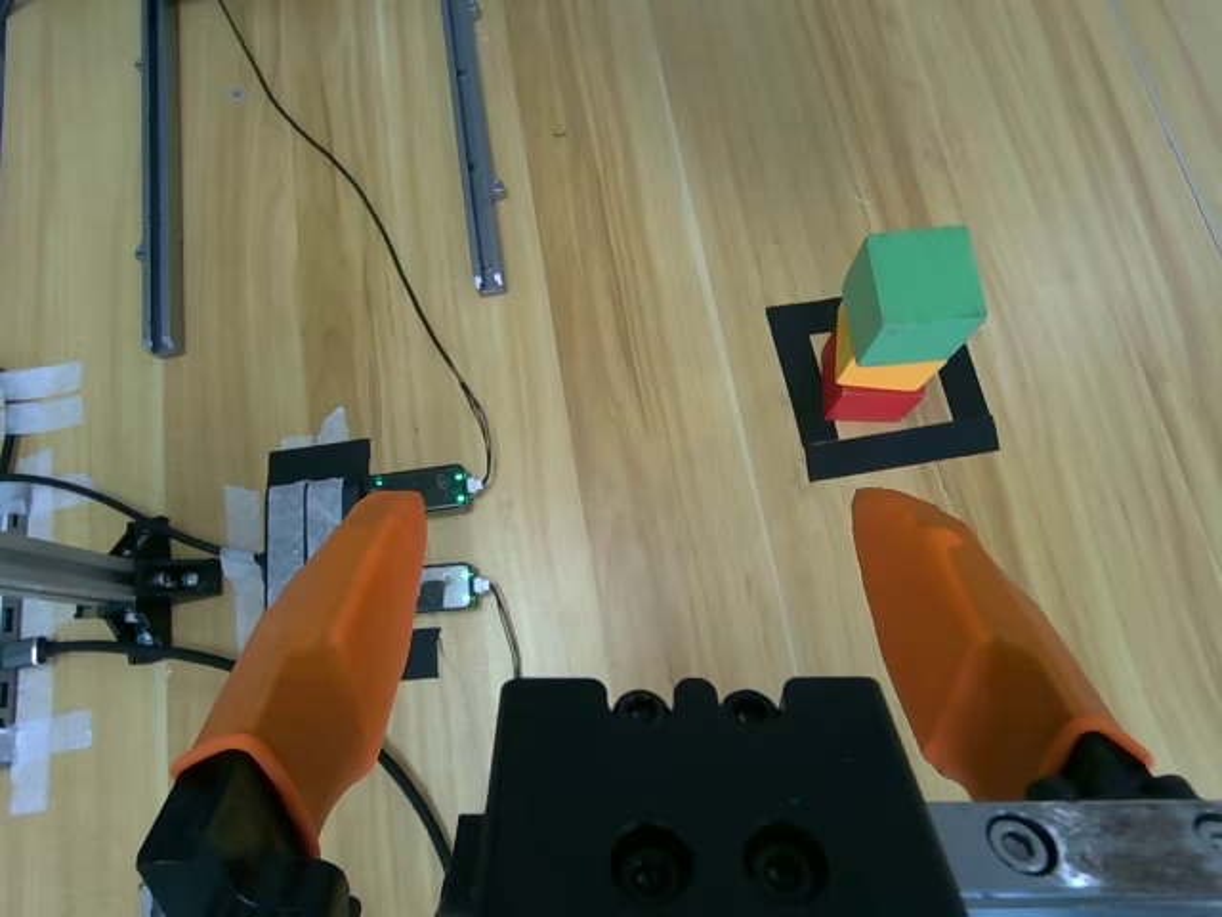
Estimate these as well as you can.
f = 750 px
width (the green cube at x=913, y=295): 5.9 cm
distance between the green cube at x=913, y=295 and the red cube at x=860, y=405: 9.7 cm
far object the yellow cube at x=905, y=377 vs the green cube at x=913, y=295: the yellow cube
